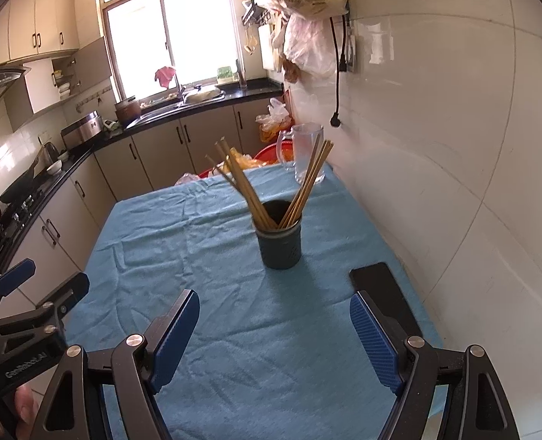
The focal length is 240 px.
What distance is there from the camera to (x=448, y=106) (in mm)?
286

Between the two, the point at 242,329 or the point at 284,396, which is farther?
the point at 242,329

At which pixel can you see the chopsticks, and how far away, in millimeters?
[240,186], 360 millimeters

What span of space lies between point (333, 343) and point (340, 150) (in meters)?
0.700

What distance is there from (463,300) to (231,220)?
0.543m

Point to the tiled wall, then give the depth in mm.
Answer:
(450, 157), 323 mm

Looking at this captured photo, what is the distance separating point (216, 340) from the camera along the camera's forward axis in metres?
0.319

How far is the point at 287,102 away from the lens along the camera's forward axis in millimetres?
1329

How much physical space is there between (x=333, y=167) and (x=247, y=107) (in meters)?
0.836

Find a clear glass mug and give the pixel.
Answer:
(301, 144)

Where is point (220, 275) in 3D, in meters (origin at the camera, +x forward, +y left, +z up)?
(0.417, 0.093, -0.102)

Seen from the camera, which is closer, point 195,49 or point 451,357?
point 451,357

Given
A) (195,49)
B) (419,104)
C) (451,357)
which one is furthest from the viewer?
(195,49)

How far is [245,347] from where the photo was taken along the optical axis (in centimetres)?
30.7

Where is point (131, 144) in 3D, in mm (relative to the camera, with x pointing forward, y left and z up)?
(1377, 981, 539)

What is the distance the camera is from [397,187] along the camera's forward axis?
1.732 feet

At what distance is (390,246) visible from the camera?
24.07 inches

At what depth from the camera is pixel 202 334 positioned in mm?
327

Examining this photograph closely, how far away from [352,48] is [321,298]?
2.092 feet

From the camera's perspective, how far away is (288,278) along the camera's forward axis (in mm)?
398
